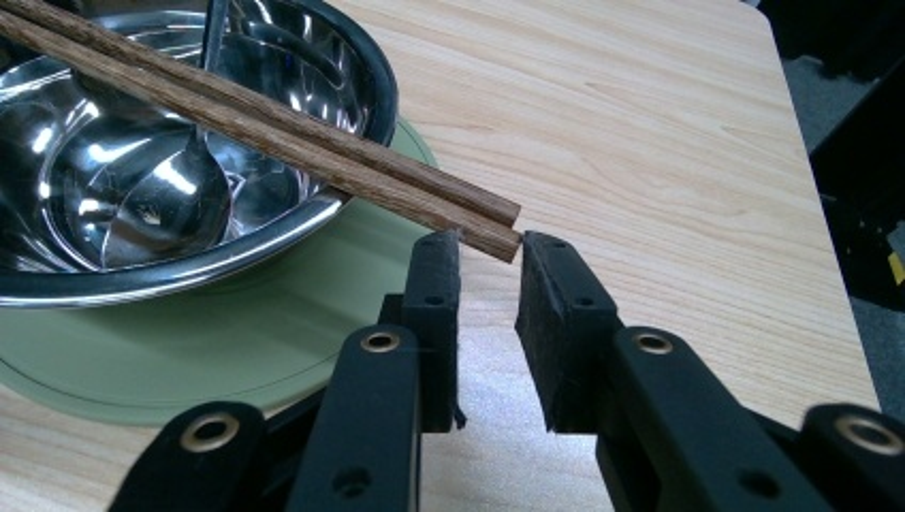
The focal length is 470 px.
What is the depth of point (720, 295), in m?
0.178
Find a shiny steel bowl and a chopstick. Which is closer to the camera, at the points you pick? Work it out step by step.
Shiny steel bowl: pixel (86, 139), depth ≈ 14.5 cm
Chopstick: pixel (417, 190), depth ≈ 10.3 cm
Compare the depths: 10.3 < 14.5
Closer to the camera: chopstick
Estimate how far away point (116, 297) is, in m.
0.089
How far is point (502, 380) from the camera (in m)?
0.145
